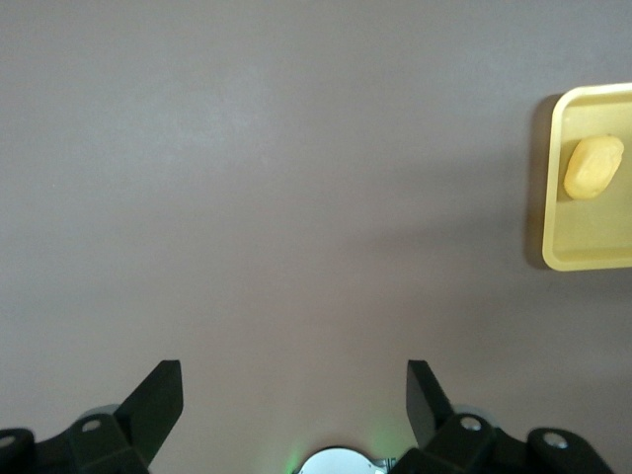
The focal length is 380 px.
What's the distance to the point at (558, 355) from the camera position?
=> It's about 61.9 cm away.
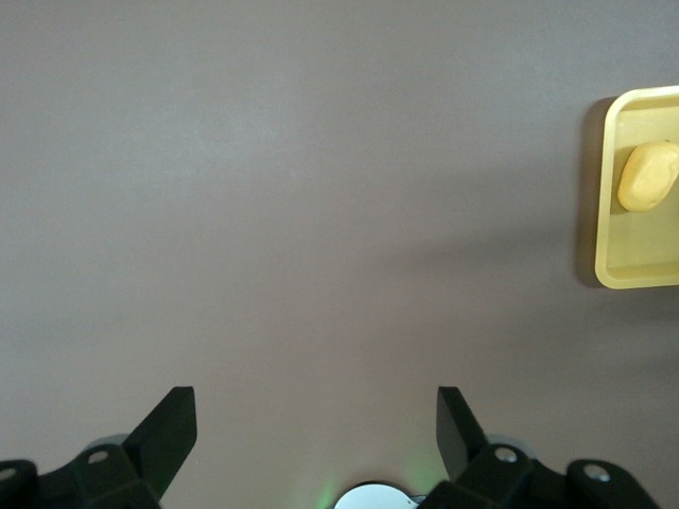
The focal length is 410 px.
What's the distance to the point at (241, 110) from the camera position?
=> It's about 54.5 cm away.
